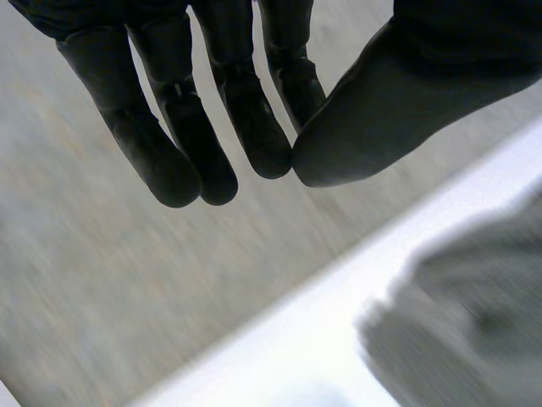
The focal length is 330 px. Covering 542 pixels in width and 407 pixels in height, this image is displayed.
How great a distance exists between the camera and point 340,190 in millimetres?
655

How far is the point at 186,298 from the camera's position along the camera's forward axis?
1.912 feet

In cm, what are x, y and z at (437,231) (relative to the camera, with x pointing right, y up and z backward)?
(27.6, -4.1, -55.1)

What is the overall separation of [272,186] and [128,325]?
34.7 cm

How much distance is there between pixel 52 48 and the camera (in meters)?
0.529

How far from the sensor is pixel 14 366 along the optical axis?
20.50 inches

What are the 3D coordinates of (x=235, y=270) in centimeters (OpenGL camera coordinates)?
(-6.7, -11.7, -60.4)

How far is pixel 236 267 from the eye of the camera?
605 mm

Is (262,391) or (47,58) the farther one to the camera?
(47,58)

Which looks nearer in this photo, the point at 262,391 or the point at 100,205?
the point at 262,391

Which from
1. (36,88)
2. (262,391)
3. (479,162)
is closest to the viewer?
(262,391)

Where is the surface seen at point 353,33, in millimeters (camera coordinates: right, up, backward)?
(160, 339, -647)

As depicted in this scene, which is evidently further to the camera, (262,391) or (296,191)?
(296,191)

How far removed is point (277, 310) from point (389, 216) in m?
0.299

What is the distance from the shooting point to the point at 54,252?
532 millimetres

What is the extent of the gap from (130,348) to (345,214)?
0.457 m

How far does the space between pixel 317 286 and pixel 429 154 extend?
37.4 centimetres

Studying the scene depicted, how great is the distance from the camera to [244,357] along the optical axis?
0.513 metres

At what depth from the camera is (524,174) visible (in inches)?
22.11

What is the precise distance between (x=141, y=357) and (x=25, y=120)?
0.430 m

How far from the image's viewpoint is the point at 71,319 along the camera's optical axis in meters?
0.539

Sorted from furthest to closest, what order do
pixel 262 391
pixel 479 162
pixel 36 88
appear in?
pixel 479 162 → pixel 36 88 → pixel 262 391

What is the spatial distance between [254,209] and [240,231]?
0.158ft
